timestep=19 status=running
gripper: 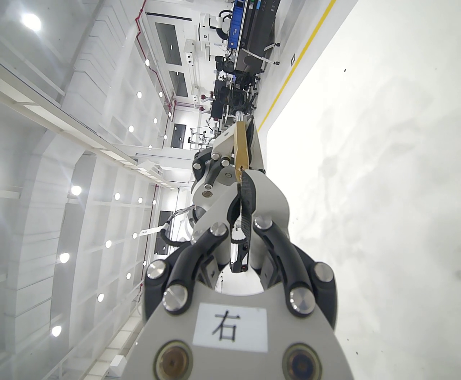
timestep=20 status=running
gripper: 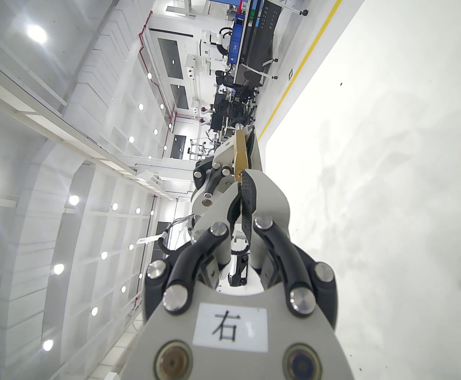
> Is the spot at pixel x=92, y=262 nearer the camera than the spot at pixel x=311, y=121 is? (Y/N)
N
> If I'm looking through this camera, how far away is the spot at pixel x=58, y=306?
Looking through the camera, the spot at pixel x=58, y=306 is about 2.74 m away.
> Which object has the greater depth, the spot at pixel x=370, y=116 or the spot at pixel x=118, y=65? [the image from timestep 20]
Of the two, the spot at pixel x=370, y=116 and the spot at pixel x=118, y=65, the farther is the spot at pixel x=118, y=65.
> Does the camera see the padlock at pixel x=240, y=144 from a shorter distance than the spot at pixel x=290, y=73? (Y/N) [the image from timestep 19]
Y
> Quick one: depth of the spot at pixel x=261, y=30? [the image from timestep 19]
The distance between the camera and the spot at pixel x=261, y=30 comes out to 2.38 m.
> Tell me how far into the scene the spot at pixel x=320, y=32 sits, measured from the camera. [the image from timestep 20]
The spot at pixel x=320, y=32 lies at roughly 1.58 m from the camera.
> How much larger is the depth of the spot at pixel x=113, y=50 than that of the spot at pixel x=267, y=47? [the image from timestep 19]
From the camera, the spot at pixel x=113, y=50 is more distant than the spot at pixel x=267, y=47 by 0.73 m.
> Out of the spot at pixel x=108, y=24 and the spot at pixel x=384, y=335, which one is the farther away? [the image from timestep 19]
Out of the spot at pixel x=108, y=24 and the spot at pixel x=384, y=335, the one further from the camera is the spot at pixel x=108, y=24.
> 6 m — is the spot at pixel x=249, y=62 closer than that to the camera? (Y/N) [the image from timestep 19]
Y
